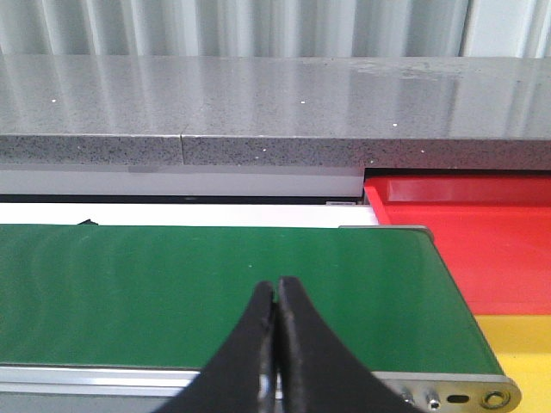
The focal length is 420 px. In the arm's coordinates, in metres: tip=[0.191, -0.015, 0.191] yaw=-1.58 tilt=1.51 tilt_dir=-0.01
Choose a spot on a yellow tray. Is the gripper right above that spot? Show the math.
Yellow tray: pixel (521, 345)
Spot straight below the gripper: below the image
Offset right in the image: about 0.187 m
Offset up in the image: about 0.160 m
Image right, in the arm's axes = (cos(yaw), sin(yaw)) = (cos(-1.58), sin(-1.58)) = (-0.009, -1.000)
Image up, in the arm's axes = (-sin(yaw), cos(yaw)) = (1.000, -0.009)
Move = offset right * image right + offset up * image up = 0.187 * (-0.009, -1.000) + 0.160 * (1.000, -0.009) = (0.158, -0.188) m
Target = tip + move = (0.191, -0.015) + (0.158, -0.188) = (0.349, -0.203) m
Distance to move = sqrt(0.158^2 + (-0.188)^2) = 0.246 m
Lined up (within 0.02 m)? 0.246 >= 0.02, so no
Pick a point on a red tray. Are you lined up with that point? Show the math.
Red tray: pixel (481, 245)
Spot straight below the gripper: below the image
Offset right in the image: about 0.219 m
Offset up in the image: about 0.305 m
Image right, in the arm's axes = (cos(yaw), sin(yaw)) = (cos(-1.58), sin(-1.58)) = (-0.009, -1.000)
Image up, in the arm's axes = (-sin(yaw), cos(yaw)) = (1.000, -0.009)
Move = offset right * image right + offset up * image up = 0.219 * (-0.009, -1.000) + 0.305 * (1.000, -0.009) = (0.303, -0.222) m
Target = tip + move = (0.191, -0.015) + (0.303, -0.222) = (0.494, -0.237) m
Distance to move = sqrt(0.303^2 + (-0.222)^2) = 0.376 m
Lined up (within 0.02 m)? 0.376 >= 0.02, so no
